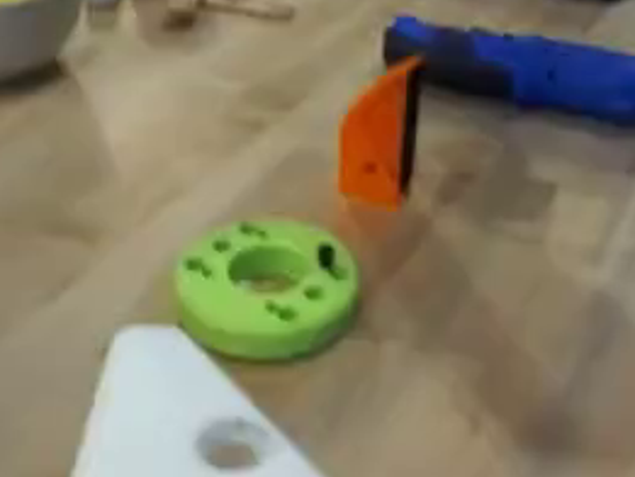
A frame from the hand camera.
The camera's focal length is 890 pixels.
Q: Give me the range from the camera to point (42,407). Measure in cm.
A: 37.7 cm
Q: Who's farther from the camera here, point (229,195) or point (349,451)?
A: point (229,195)
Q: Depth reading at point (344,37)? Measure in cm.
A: 69.4 cm
